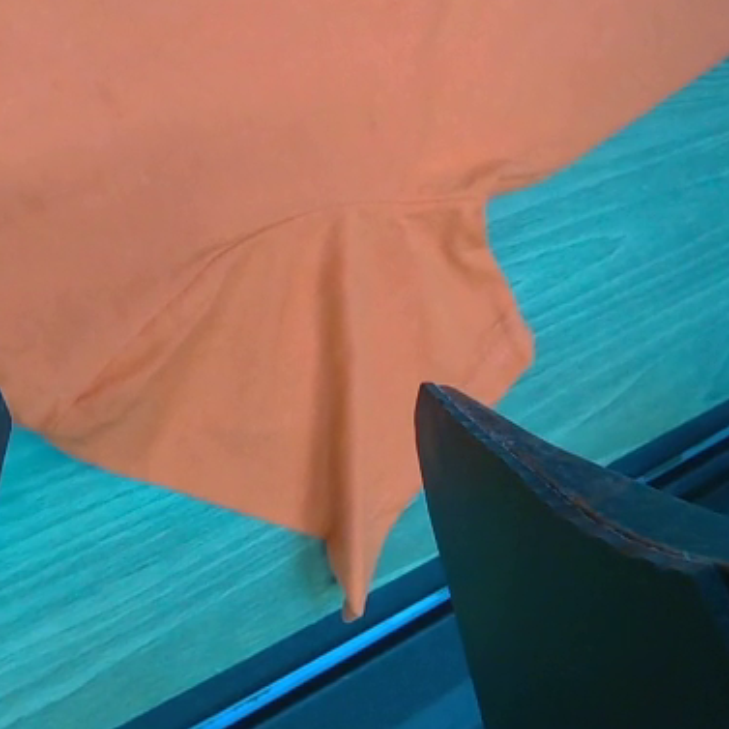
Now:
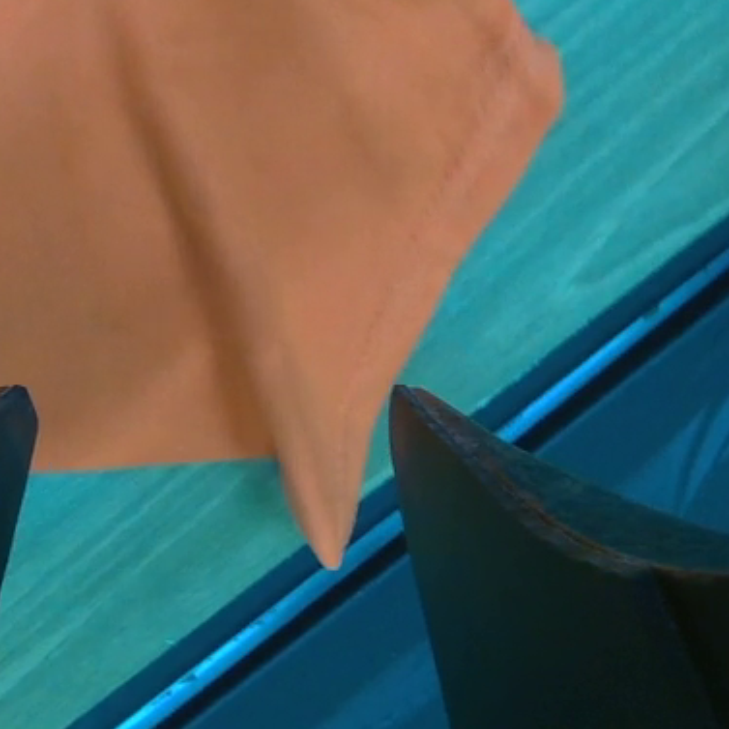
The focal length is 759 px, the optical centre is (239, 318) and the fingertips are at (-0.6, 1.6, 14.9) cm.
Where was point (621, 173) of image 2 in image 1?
[555, 417]
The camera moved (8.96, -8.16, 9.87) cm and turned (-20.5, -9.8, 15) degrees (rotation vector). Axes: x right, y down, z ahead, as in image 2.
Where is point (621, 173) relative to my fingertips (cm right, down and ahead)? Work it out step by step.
In image 1: (555, 417)
Lens distortion: small
Without the rotation = (555, 417) rotated by (20.5, 9.8, -15) degrees = (717, 23)
Disparity in y = 23 - 173 = -150 px
Pixels from centre = 23 - 318 = -295 px
Depth = (focal length * move down - pixels from centre * move ahead) / disparity = (759 * (-8.16) - (-295) * 9.87) / (-150) = (-6193.44 - (-2911.65)) / (-150) = -3281.79 / (-150) = 21.9 cm
Right of the camera = (x - centre x) * depth / focal length = (621 - 239) * 21.9 / 759 = 11.0 cm
Down from the camera = (y - centre y) * depth / focal length = (173 - 318) * 21.9 / 759 = -4.2 cm
From the fingertips = (right, down, depth) - fingertips = (11.0, -4.2, 21.9) - (-0.6, 1.6, 14.9) = (11.6, -5.8, 7.0) cm
Between the fingers? no
